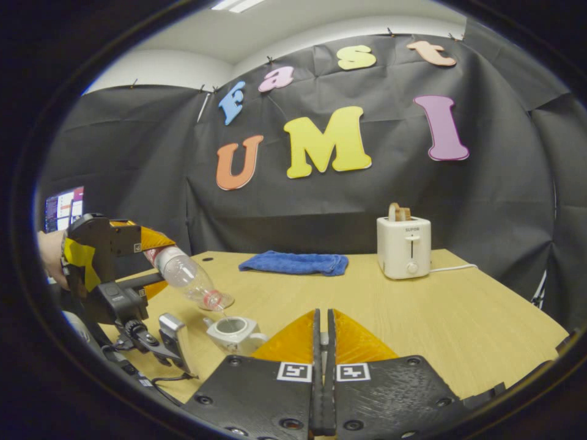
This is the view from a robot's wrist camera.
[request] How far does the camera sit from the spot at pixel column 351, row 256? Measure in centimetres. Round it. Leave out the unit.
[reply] 69
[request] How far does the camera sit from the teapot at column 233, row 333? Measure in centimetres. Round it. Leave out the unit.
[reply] 19
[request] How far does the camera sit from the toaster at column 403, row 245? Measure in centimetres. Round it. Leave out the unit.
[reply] 40
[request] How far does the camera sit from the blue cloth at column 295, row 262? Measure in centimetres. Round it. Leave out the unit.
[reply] 64
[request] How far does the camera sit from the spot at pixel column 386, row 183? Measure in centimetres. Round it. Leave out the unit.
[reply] 60
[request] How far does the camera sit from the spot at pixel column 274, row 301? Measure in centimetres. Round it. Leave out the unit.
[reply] 40
